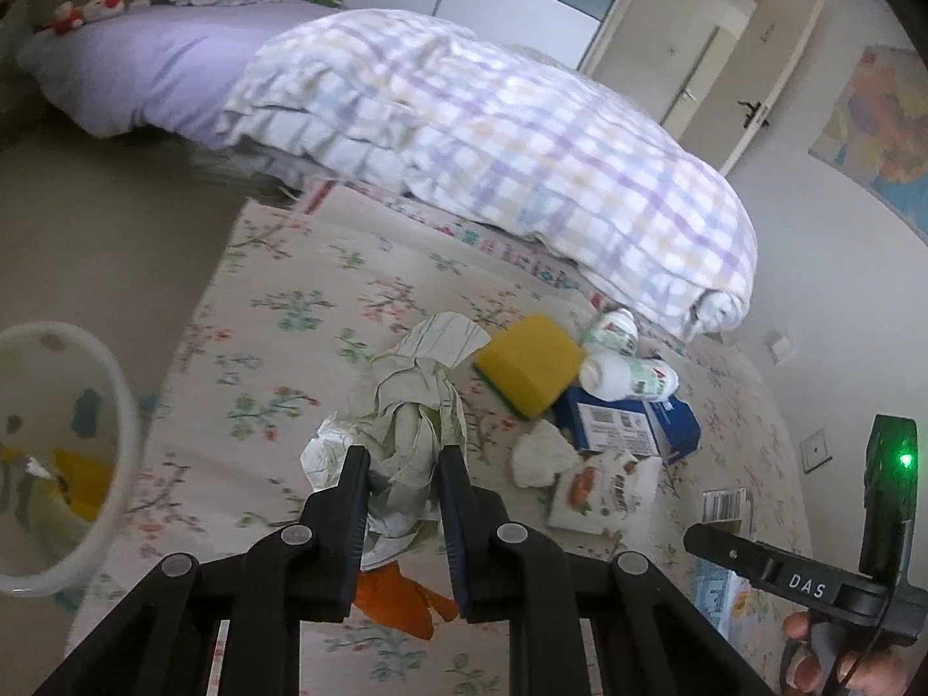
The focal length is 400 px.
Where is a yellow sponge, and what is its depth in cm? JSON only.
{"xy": [531, 362], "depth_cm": 26.5}
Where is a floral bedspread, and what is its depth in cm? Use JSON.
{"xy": [307, 295], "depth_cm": 27.7}
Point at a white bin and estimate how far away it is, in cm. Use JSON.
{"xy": [62, 368], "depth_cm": 20.0}
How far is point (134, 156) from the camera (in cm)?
79.1
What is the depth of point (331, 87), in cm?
34.7
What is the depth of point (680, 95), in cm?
225.2
